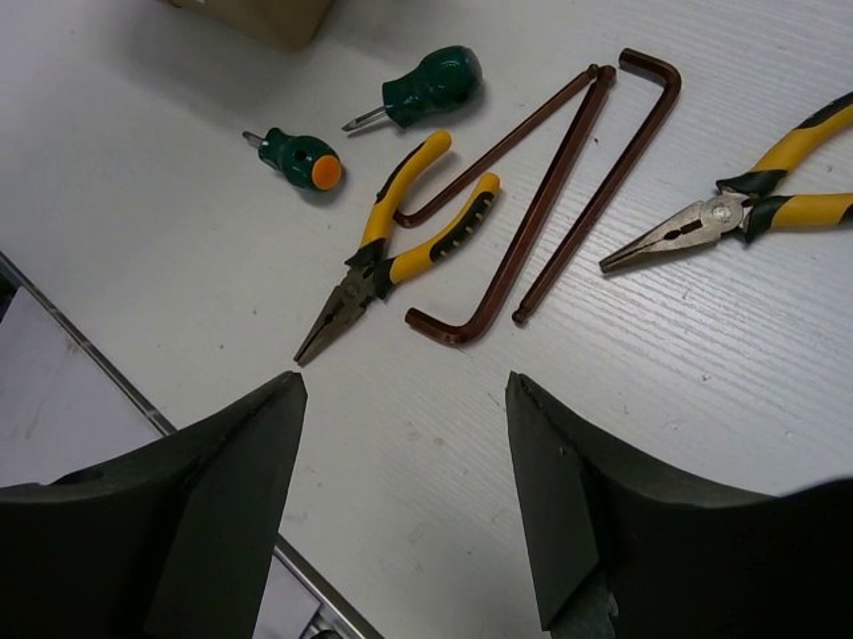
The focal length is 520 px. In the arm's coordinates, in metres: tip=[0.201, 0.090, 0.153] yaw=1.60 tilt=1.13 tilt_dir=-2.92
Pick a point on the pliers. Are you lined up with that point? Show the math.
Pliers: at (375, 273)
Spot straight below the gripper: (512, 409)
Offset right in the picture ≈ -0.078 m
Offset up in the picture ≈ 0.080 m
Picture right, in the arm's axes = (cos(yaw), sin(yaw)) = (cos(1.60), sin(1.60)) = (-0.029, 1.000)
Picture up, in the arm's axes = (-sin(yaw), cos(yaw)) = (-1.000, -0.029)
Move = offset right × picture right + offset up × picture up = -0.078 × (-0.029, 1.000) + 0.080 × (-1.000, -0.029) = (-0.078, -0.080) m
Target = tip + move = (0.201, 0.090) + (-0.078, -0.080) = (0.123, 0.010) m
Distance to move = √((-0.078)² + (-0.080)²) = 0.112 m
Lined up (within 0.02 m)? 0.112 ≥ 0.02, so no
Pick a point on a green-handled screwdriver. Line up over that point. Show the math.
Green-handled screwdriver: at (445, 80)
Spot straight below the gripper: (512, 409)
Offset right in the picture ≈ -0.028 m
Offset up in the picture ≈ 0.185 m
Picture right, in the arm's axes = (cos(yaw), sin(yaw)) = (cos(1.60), sin(1.60)) = (-0.029, 1.000)
Picture up, in the arm's axes = (-sin(yaw), cos(yaw)) = (-1.000, -0.029)
Move = offset right × picture right + offset up × picture up = -0.028 × (-0.029, 1.000) + 0.185 × (-1.000, -0.029) = (-0.184, -0.033) m
Target = tip + move = (0.201, 0.090) + (-0.184, -0.033) = (0.017, 0.057) m
Distance to move = √((-0.184)² + (-0.033)²) = 0.187 m
Lined up before moving (within 0.02 m)? 0.187 ≥ 0.02, so no
